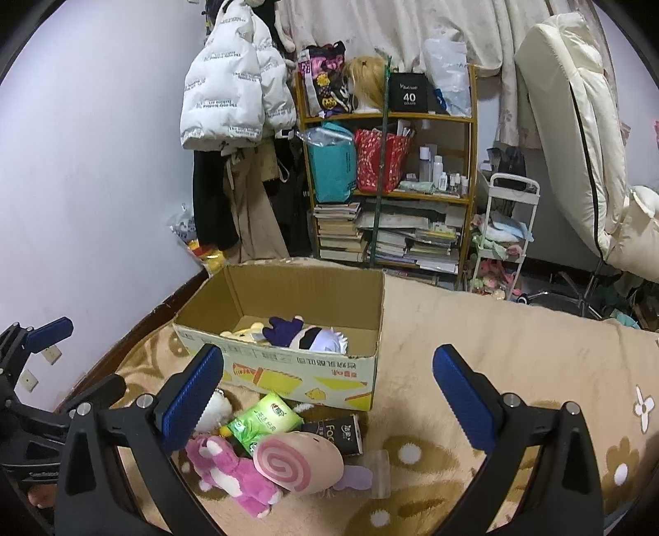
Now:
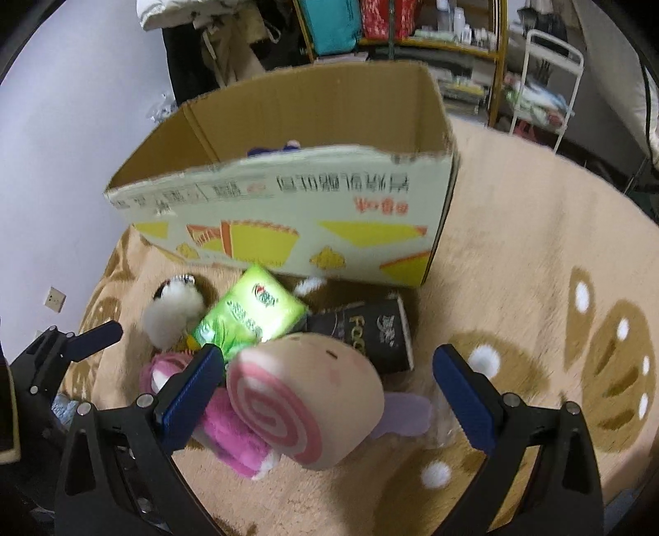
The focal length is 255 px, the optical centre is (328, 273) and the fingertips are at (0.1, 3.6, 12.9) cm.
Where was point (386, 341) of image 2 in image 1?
[346, 437]
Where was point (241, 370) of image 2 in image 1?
[268, 444]
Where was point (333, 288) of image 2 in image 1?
[317, 409]
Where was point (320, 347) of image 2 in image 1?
[310, 436]
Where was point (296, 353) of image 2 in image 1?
[298, 438]
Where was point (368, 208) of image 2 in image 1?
[338, 373]
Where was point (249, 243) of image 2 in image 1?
[271, 380]
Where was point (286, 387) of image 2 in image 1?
[295, 450]
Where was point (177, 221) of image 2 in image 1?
[228, 359]
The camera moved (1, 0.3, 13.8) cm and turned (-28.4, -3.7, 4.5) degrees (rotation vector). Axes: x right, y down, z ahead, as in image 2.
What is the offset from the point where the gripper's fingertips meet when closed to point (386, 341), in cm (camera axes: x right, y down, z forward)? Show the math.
In image 1: (346, 437)
Lens distortion: too large to triangulate
Depth by eye ≈ 14.2 cm
Right of the camera ≈ 3.4 cm
Down from the camera ≈ 3.9 cm
Offset = (right, down, depth) - fingertips = (3.4, 3.9, 14.2) - (0.1, 3.6, 12.9) = (3.3, 0.3, 1.3) cm
Would closing now pinch that exact spot? maybe
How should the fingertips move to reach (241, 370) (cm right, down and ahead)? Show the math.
In image 1: (268, 444)
Lens distortion: too large to triangulate
Depth by eye ≈ 11.2 cm
Right of the camera ≈ -4.2 cm
Down from the camera ≈ 4.7 cm
Offset = (right, down, depth) - fingertips = (-4.2, 4.7, 11.2) - (0.1, 3.6, 12.9) = (-4.3, 1.1, -1.7) cm
Would closing now pinch that exact spot? maybe
